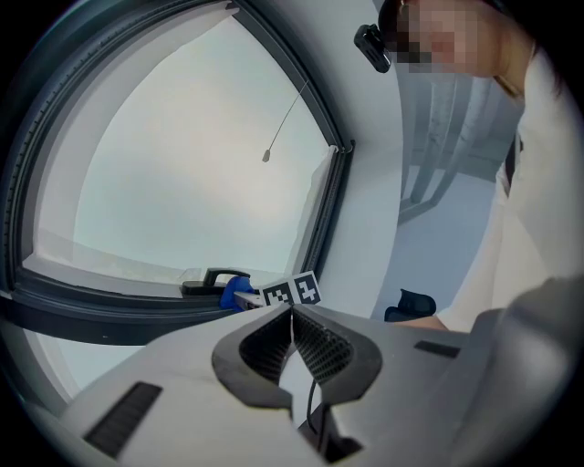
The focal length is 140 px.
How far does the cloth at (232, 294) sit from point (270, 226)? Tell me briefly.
roughly 23.5 centimeters
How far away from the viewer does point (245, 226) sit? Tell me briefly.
It's roughly 36.9 centimeters from the lens.
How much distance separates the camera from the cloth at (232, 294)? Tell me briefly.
That's 29.6 centimeters.
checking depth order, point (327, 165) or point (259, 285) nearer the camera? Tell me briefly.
Should be point (259, 285).
